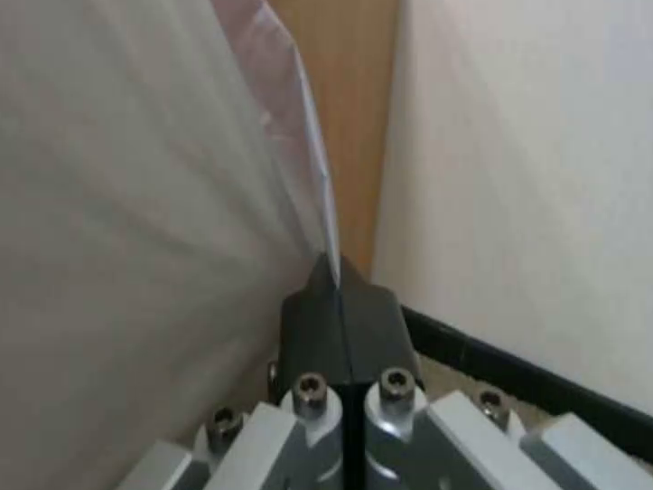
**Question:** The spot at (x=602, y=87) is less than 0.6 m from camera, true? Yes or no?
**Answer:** yes

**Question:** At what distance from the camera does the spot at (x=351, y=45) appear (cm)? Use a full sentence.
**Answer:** In camera coordinates, the spot at (x=351, y=45) has a depth of 43.3 cm.

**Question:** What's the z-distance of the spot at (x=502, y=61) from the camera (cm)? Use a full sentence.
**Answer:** Along the camera's viewing axis, the spot at (x=502, y=61) is 52.0 cm out.

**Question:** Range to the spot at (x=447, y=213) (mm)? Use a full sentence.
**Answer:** The spot at (x=447, y=213) sits 628 mm from the camera.

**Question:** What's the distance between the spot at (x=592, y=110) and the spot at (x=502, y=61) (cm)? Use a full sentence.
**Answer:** The vector from the spot at (x=592, y=110) to the spot at (x=502, y=61) has a length of 10.5 cm.

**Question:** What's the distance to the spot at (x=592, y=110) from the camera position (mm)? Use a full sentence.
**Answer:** In this image, the depth of the spot at (x=592, y=110) is roughly 502 mm.

